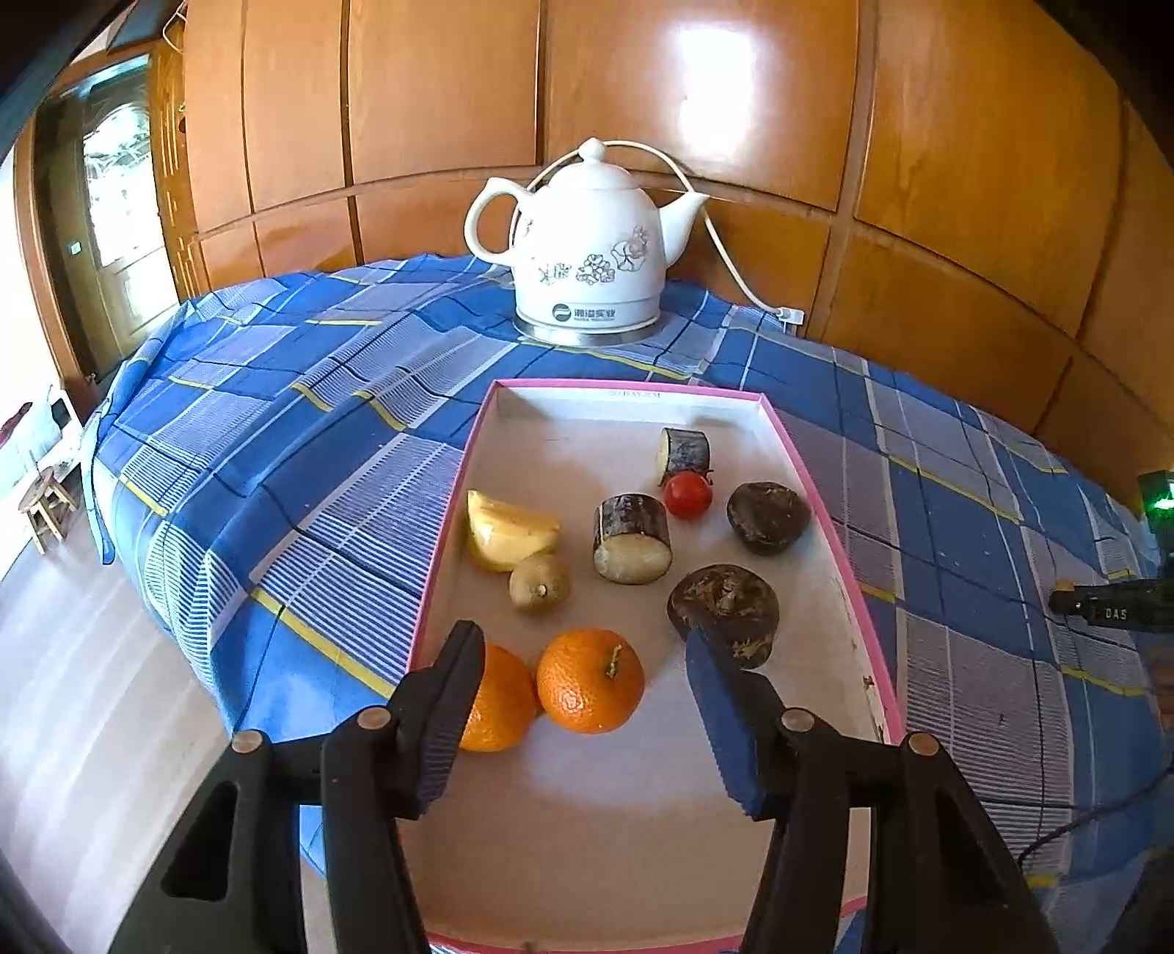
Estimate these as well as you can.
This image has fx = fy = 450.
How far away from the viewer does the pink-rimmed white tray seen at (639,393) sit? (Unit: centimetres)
about 29.4 centimetres
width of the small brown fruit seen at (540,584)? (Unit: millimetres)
about 26 millimetres
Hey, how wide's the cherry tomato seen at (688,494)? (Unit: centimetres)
about 2.7 centimetres
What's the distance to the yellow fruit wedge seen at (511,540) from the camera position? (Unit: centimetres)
about 20.1 centimetres
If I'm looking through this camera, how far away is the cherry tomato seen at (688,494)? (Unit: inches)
about 9.2 inches
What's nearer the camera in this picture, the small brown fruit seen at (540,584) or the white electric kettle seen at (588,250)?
the small brown fruit
